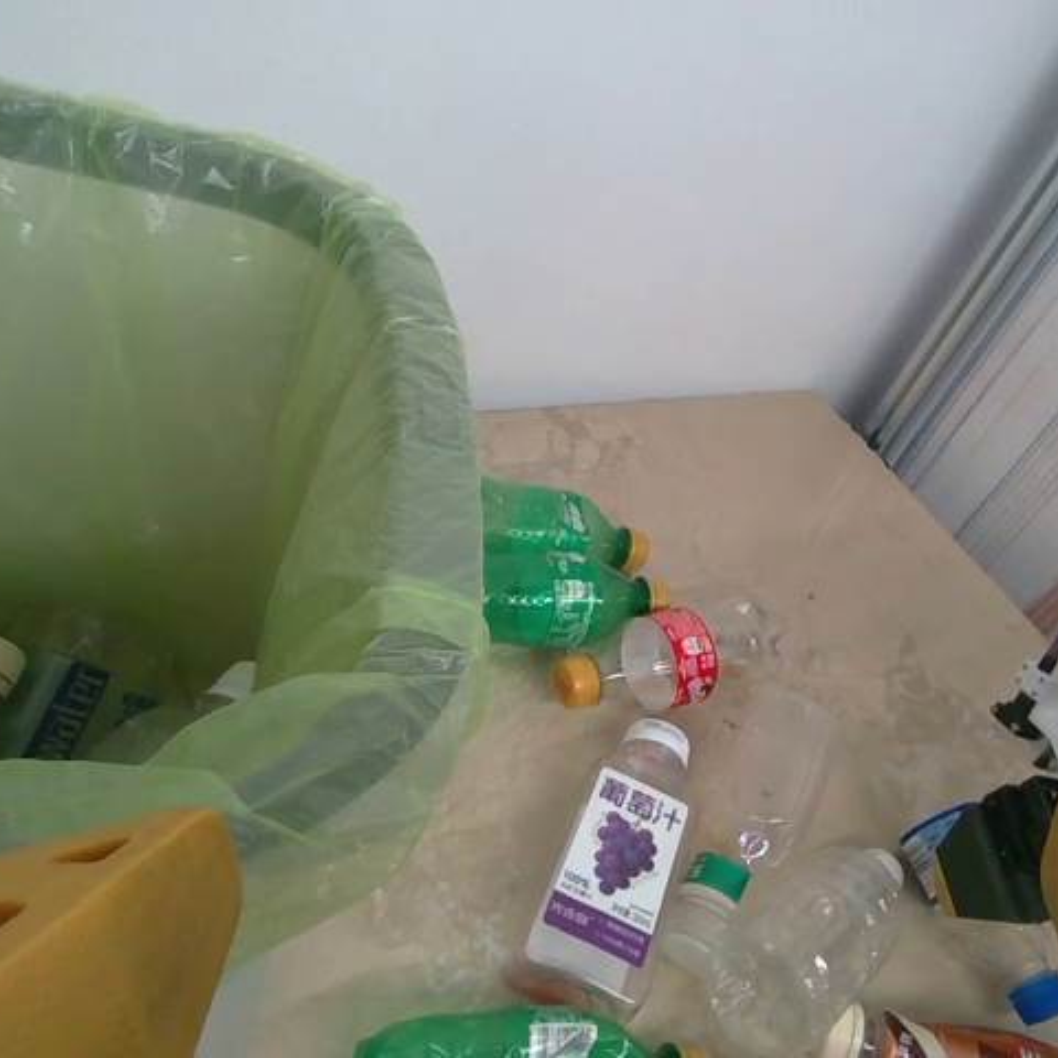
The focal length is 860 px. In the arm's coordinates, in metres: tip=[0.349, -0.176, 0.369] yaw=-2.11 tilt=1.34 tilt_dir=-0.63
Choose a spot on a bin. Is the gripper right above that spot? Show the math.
Bin: pixel (426, 419)
Spot straight below the gripper: below the picture
Error right in the picture: about -0.037 m
Error up in the picture: about 0.127 m
Picture right, in the arm's axes = (cos(yaw), sin(yaw)) = (cos(-2.11), sin(-2.11)) = (-0.513, -0.858)
Picture up, in the arm's axes = (-sin(yaw), cos(yaw)) = (0.858, -0.513)
Move = error right * picture right + error up * picture up = -0.037 * (-0.513, -0.858) + 0.127 * (0.858, -0.513) = (0.128, -0.033) m
New position = tip + move = (0.349, -0.176) + (0.128, -0.033) = (0.477, -0.209) m
Distance to move = sqrt(0.128^2 + (-0.033)^2) = 0.132 m
Lined up (within 0.02 m)? 0.132 >= 0.02, so no
